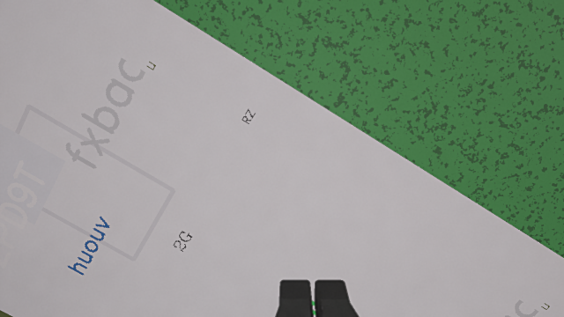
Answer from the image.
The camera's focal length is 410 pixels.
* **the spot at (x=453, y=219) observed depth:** 16.1cm
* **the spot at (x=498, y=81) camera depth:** 14.7cm
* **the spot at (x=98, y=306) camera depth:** 17.9cm
